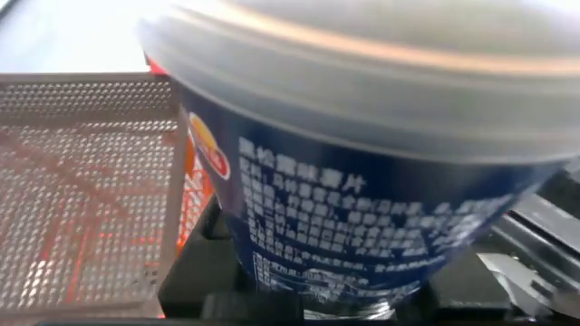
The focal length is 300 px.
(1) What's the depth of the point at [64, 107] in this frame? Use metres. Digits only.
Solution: 0.484
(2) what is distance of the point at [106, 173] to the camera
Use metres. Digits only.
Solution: 0.455
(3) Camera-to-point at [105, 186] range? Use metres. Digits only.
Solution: 0.446
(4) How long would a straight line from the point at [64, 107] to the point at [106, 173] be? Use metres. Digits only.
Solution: 0.140
